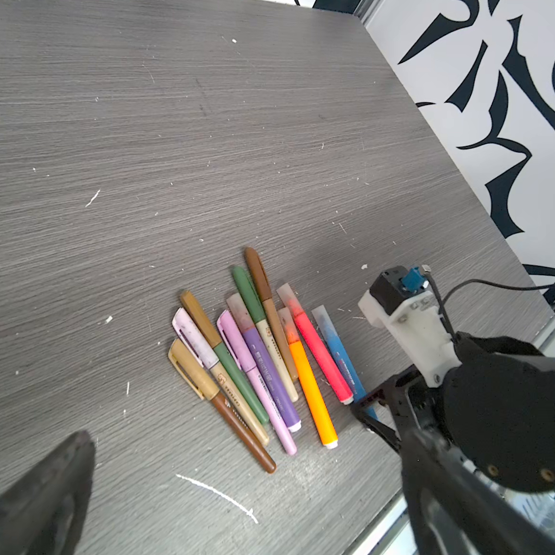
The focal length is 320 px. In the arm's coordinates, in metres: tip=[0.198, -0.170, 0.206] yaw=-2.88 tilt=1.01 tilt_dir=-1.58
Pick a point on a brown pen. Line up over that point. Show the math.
Brown pen: pixel (183, 360)
Spot straight below the gripper: (149, 450)
Gap right in the image ~ 0.020 m
Gap up in the image ~ 0.066 m
Image right, in the arm's axes = (cos(yaw), sin(yaw)) = (cos(-2.88), sin(-2.88)) = (-0.966, -0.259)
Image up, in the arm's axes = (-sin(yaw), cos(yaw)) = (0.259, -0.966)
Move = gap right * image right + gap up * image up = 0.020 * (-0.966, -0.259) + 0.066 * (0.259, -0.966) = (-0.002, -0.069) m
New position = tip + move = (0.198, -0.170) + (-0.002, -0.069) = (0.196, -0.239) m
Distance to move = sqrt((-0.002)**2 + (-0.069)**2) = 0.069 m
Already lined up (within 0.02 m)? 0.069 >= 0.02, so no
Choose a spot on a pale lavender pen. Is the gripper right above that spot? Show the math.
Pale lavender pen: pixel (228, 326)
Spot straight below the gripper: (149, 450)
Gap right in the image ~ 0.061 m
Gap up in the image ~ 0.100 m
Image right, in the arm's axes = (cos(yaw), sin(yaw)) = (cos(-2.88), sin(-2.88)) = (-0.966, -0.259)
Image up, in the arm's axes = (-sin(yaw), cos(yaw)) = (0.259, -0.966)
Move = gap right * image right + gap up * image up = 0.061 * (-0.966, -0.259) + 0.100 * (0.259, -0.966) = (-0.033, -0.112) m
New position = tip + move = (0.198, -0.170) + (-0.033, -0.112) = (0.165, -0.282) m
Distance to move = sqrt((-0.033)**2 + (-0.112)**2) = 0.117 m
Lined up (within 0.02 m)? 0.117 >= 0.02, so no
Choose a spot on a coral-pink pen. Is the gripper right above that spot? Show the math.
Coral-pink pen: pixel (316, 346)
Spot straight below the gripper: (149, 450)
Gap right in the image ~ 0.160 m
Gap up in the image ~ 0.091 m
Image right, in the arm's axes = (cos(yaw), sin(yaw)) = (cos(-2.88), sin(-2.88)) = (-0.966, -0.259)
Image up, in the arm's axes = (-sin(yaw), cos(yaw)) = (0.259, -0.966)
Move = gap right * image right + gap up * image up = 0.160 * (-0.966, -0.259) + 0.091 * (0.259, -0.966) = (-0.131, -0.129) m
New position = tip + move = (0.198, -0.170) + (-0.131, -0.129) = (0.067, -0.299) m
Distance to move = sqrt((-0.131)**2 + (-0.129)**2) = 0.184 m
Lined up (within 0.02 m)? 0.184 >= 0.02, so no
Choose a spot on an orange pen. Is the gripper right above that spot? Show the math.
Orange pen: pixel (307, 378)
Spot straight below the gripper: (149, 450)
Gap right in the image ~ 0.145 m
Gap up in the image ~ 0.059 m
Image right, in the arm's axes = (cos(yaw), sin(yaw)) = (cos(-2.88), sin(-2.88)) = (-0.966, -0.259)
Image up, in the arm's axes = (-sin(yaw), cos(yaw)) = (0.259, -0.966)
Move = gap right * image right + gap up * image up = 0.145 * (-0.966, -0.259) + 0.059 * (0.259, -0.966) = (-0.125, -0.095) m
New position = tip + move = (0.198, -0.170) + (-0.125, -0.095) = (0.073, -0.265) m
Distance to move = sqrt((-0.125)**2 + (-0.095)**2) = 0.157 m
Lined up (within 0.02 m)? 0.157 >= 0.02, so no
